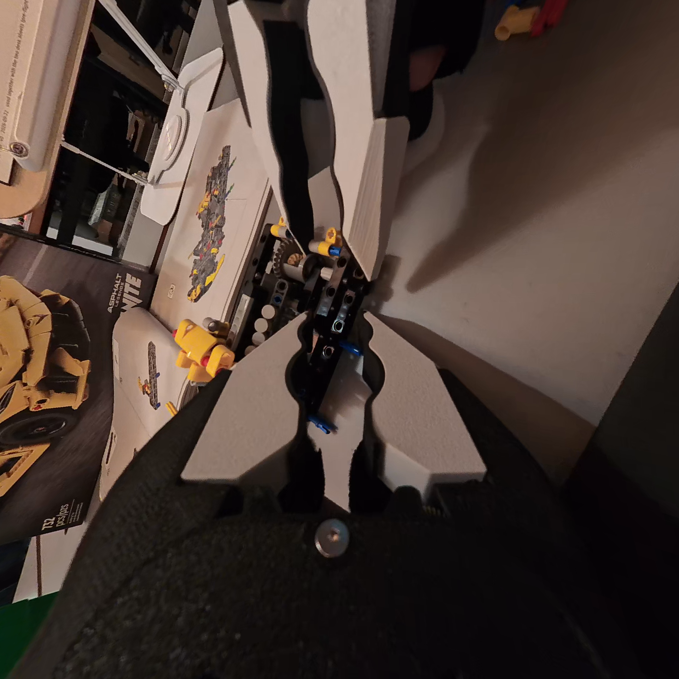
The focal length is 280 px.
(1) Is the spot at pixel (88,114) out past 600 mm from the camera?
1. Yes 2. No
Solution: 1
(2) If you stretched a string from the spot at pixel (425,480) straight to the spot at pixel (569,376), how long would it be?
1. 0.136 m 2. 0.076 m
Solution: 2
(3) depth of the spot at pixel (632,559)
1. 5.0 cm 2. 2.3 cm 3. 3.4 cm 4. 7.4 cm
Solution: 4
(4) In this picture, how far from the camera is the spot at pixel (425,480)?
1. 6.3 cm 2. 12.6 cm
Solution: 1
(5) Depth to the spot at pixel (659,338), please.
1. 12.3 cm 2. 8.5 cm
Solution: 2
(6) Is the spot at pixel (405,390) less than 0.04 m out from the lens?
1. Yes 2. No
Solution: 2
